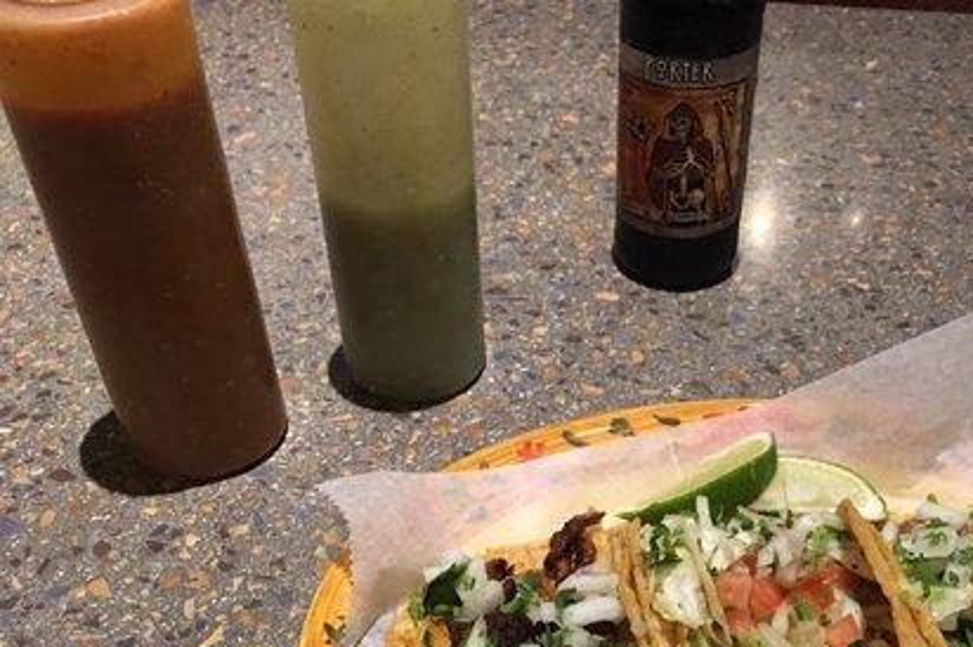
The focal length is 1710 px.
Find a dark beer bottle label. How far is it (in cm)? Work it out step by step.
Position in the image: (683, 140)
Endpoints: (671, 237), (693, 60)
Apparent span = √((693 − 671)² + (237 − 60)²) = 178 px
True span ≈ 6.3 cm
Distance from the camera = focal length × true span / apparent span = 1710 × 6.3 / 178 = 60.5 cm
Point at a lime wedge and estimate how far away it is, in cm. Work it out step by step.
Position in the image: (719, 480)
Endpoints: (622, 515), (775, 454)
Apparent span = √((775 − 622)² + (515 − 454)²) = 165 px
True span ≈ 5.2 cm
Distance from the camera = focal length × true span / apparent span = 1710 × 5.2 / 165 = 53.9 cm
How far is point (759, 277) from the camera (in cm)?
67.6
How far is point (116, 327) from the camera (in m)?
0.52
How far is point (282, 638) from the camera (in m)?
0.52
